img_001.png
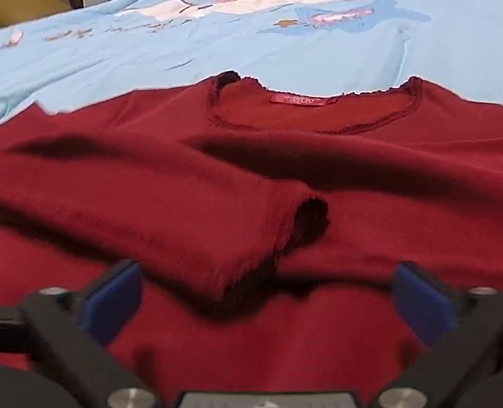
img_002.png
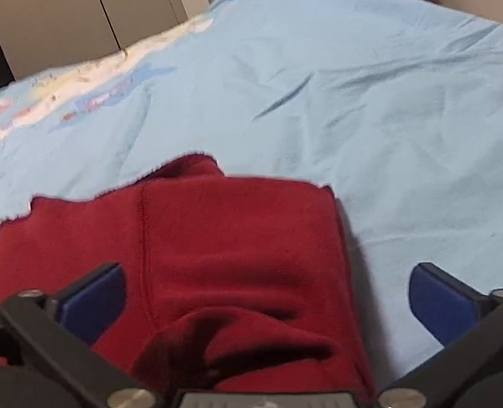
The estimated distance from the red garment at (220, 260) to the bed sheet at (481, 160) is 15.4 cm.
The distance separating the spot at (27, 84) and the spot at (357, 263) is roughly 181.6 cm.
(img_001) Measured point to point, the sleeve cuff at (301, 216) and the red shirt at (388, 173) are 5.5 cm apart.
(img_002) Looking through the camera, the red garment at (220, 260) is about 19.3 cm away.
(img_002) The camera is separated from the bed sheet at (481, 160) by 23.4 cm.
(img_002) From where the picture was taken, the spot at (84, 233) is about 27.4 cm away.
